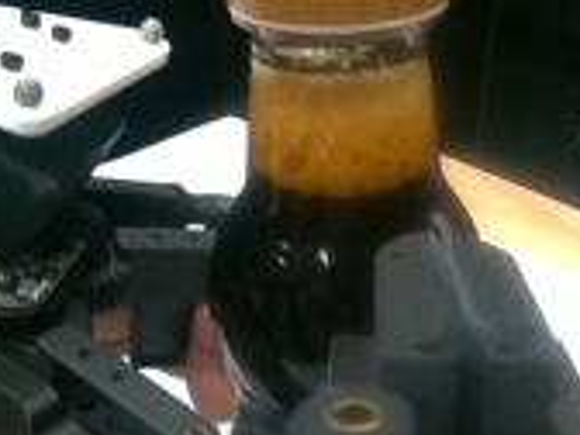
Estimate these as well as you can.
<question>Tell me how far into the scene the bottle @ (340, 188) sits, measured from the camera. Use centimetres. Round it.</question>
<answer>About 14 cm.</answer>
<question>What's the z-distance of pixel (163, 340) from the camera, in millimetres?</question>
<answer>About 216 mm.</answer>
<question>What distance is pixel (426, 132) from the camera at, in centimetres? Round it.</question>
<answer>About 14 cm.</answer>
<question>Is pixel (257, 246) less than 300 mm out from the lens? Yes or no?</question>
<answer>Yes.</answer>
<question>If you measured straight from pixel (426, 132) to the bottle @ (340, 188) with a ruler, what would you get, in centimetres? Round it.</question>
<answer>About 2 cm.</answer>
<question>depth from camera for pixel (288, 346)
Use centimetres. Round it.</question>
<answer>About 14 cm.</answer>
